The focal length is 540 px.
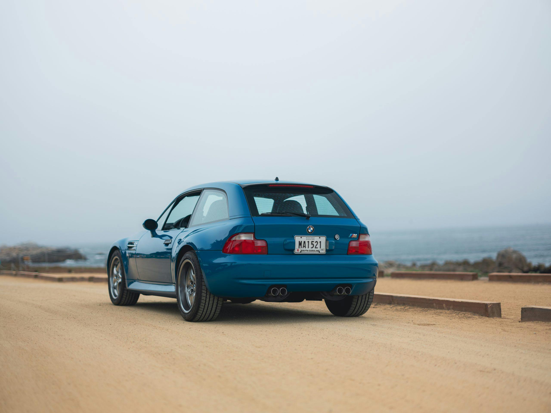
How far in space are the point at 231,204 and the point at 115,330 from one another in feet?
6.21

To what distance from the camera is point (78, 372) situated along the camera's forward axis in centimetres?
384

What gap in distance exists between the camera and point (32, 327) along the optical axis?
6141 mm

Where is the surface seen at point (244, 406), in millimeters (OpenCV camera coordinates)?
(-173, 1111, 3008)

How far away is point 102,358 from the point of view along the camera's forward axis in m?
4.30

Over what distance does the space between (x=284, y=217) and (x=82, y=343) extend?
251 centimetres

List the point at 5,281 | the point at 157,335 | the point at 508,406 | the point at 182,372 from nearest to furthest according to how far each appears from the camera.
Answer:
the point at 508,406, the point at 182,372, the point at 157,335, the point at 5,281

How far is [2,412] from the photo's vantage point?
3.03 meters

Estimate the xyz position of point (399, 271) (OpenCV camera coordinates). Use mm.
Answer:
(3667, 1927, 15953)

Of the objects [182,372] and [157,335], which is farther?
[157,335]

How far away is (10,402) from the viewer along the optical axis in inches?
126

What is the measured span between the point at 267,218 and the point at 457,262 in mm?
31343

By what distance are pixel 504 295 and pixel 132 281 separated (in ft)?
21.0

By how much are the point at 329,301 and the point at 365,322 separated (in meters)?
1.06

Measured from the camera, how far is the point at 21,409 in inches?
121

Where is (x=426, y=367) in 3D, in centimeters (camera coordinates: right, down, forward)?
(109, 116, 388)

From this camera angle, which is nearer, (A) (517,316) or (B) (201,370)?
(B) (201,370)

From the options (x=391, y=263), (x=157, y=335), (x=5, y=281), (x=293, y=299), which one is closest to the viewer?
(x=157, y=335)

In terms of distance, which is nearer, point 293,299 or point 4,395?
point 4,395

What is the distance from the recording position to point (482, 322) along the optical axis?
253 inches

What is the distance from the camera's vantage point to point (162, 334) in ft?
18.0

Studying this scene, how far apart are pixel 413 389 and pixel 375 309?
16.2ft

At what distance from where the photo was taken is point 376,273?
6.52 metres
